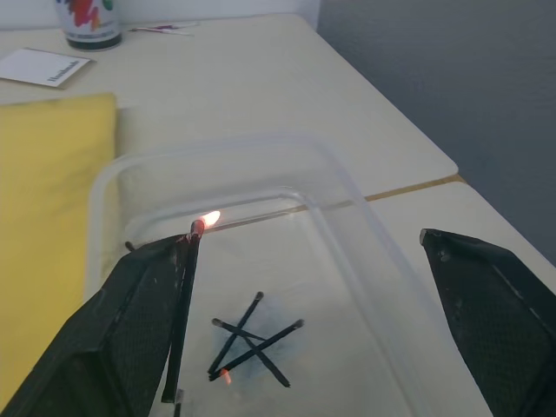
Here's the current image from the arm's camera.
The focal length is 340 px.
Please tell me the depth of point (x=436, y=248) as seen from the camera.
Options: 4.7 cm | 2.3 cm | 1.2 cm | 9.6 cm
9.6 cm

Judge whether the burning match at pixel (x=184, y=304) lies more than 20 cm away from the camera.
Options: Yes | No
No

Please tell me whether point (x=327, y=264) or point (x=15, y=91) is farther from the camera.
Options: point (x=15, y=91) | point (x=327, y=264)
point (x=15, y=91)

Can you see whether point (x=526, y=281) or point (x=334, y=236) is farther from the camera?
Options: point (x=526, y=281) | point (x=334, y=236)
point (x=334, y=236)

Checking: how far is point (x=367, y=328) from my camera right now?
Options: 4.9 cm | 18.1 cm | 9.4 cm
18.1 cm

Point (x=120, y=299) is how far from the camera?
Options: 12.6 cm | 6.4 cm
6.4 cm

distance the burning match at pixel (x=184, y=304) and point (x=15, y=91)
Options: 18.0 cm | 35.5 cm | 9.1 cm
35.5 cm

Give me the direct distance from point (x=526, y=281) to point (x=334, y=236).
Options: 15.0 cm | 24.0 cm | 61.7 cm | 38.5 cm
15.0 cm

